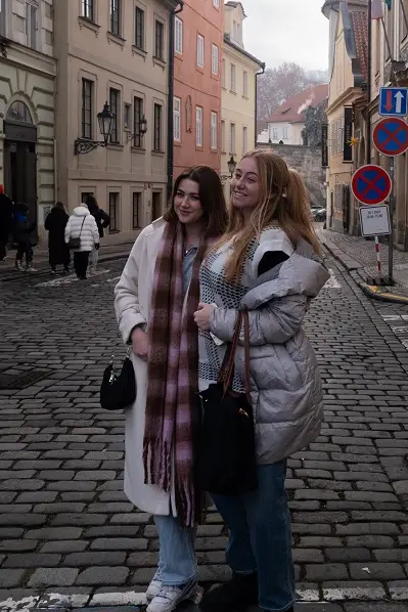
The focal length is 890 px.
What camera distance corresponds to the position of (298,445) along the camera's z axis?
3038 millimetres

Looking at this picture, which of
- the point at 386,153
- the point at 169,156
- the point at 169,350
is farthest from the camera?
the point at 169,156

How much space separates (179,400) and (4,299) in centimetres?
1100

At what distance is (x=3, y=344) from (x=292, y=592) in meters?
6.91

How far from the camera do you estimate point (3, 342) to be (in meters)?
9.76

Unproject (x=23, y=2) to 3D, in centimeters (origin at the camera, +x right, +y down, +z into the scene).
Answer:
(-465, -780, 2289)

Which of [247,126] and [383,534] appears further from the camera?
[247,126]

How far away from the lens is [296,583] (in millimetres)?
3685

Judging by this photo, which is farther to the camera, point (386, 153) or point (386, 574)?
point (386, 153)

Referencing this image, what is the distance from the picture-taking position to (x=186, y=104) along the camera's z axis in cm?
3933

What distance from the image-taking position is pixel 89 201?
19.3m

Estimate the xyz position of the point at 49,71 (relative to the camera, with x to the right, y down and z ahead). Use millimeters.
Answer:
(-4243, -6462, 24525)

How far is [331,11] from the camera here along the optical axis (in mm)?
45670

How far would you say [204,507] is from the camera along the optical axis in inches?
135

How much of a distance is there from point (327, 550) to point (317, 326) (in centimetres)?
680

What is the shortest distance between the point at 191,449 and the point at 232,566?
22.0 inches

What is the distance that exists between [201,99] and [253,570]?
40348 millimetres

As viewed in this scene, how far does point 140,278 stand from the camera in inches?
134

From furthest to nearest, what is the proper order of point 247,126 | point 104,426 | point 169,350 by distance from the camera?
1. point 247,126
2. point 104,426
3. point 169,350

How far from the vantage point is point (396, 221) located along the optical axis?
24890mm

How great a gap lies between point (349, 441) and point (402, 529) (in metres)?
1.54

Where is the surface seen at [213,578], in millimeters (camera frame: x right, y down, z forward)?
(40, 1133, 3753)

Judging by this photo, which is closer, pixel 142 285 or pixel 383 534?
pixel 142 285
